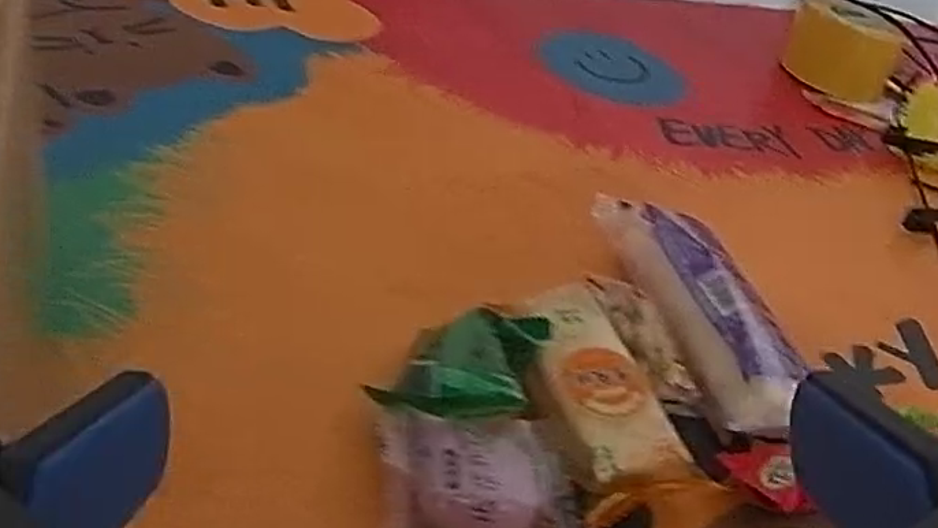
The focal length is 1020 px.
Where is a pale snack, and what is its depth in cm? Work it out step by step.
Pixel: (736, 349)
Edge pixels: (670, 327), (748, 283)
Apparent size = sqrt((748 - 670)**2 + (327 - 283)**2) = 90 px
Actual size ~ 3.5 cm
Distance = focal length * actual size / apparent size = 1020 * 3.5 / 90 = 39.7 cm
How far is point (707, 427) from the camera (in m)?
0.360
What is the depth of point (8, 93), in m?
0.247
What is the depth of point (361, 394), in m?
0.337
